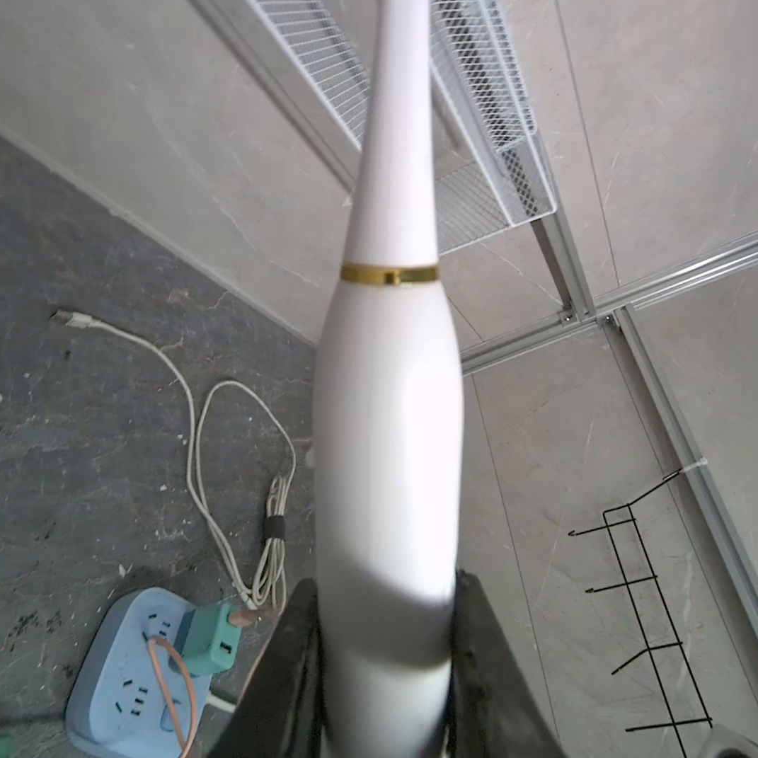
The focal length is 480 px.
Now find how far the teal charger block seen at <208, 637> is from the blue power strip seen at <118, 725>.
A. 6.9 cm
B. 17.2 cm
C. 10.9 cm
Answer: A.
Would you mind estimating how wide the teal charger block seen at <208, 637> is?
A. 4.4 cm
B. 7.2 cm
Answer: A.
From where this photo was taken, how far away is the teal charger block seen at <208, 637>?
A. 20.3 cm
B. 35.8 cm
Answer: B.
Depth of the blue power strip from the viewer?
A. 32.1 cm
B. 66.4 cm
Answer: A.
